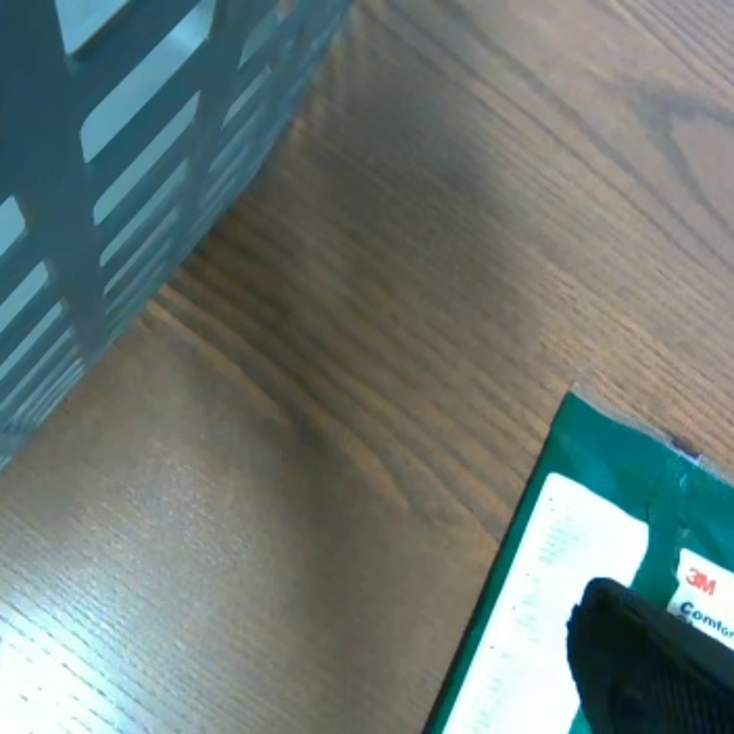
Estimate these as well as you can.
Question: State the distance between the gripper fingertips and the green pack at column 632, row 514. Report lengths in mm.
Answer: ~265 millimetres

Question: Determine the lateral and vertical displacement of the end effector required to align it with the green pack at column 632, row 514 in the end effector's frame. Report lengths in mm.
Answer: 161 millimetres right; 117 millimetres down

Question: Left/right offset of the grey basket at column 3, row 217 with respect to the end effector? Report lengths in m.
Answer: 0.028 metres left

